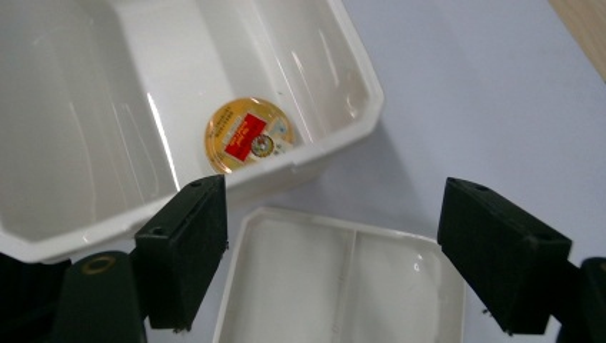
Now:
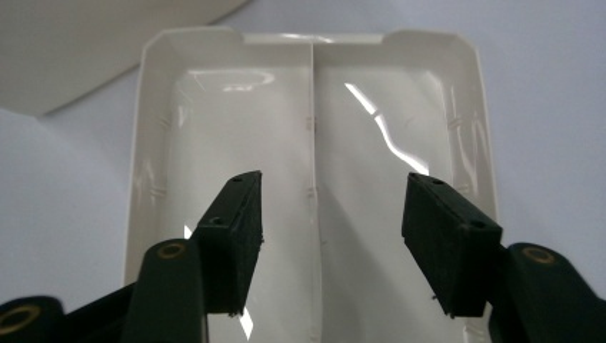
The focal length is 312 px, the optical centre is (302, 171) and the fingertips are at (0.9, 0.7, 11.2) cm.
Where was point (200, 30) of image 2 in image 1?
[284, 211]
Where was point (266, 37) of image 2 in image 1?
[326, 221]
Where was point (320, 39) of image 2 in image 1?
[361, 227]
